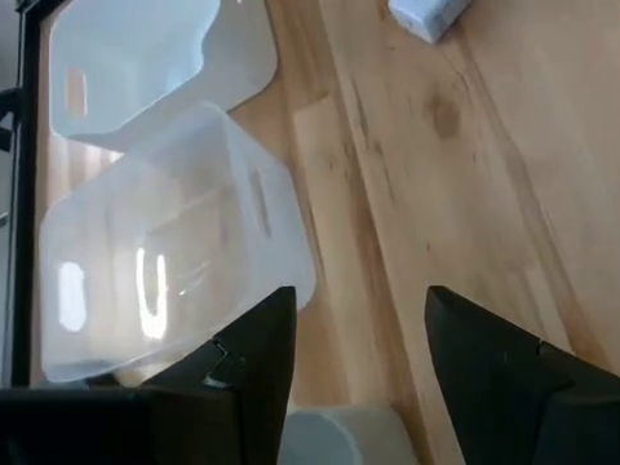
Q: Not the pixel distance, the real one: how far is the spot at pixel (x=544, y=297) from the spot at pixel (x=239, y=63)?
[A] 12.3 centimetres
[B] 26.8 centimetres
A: B
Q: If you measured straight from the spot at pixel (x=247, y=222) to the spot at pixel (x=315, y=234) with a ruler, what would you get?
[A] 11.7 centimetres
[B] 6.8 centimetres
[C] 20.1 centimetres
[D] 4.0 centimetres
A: B
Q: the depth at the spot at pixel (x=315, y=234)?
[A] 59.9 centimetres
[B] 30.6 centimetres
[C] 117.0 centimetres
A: B
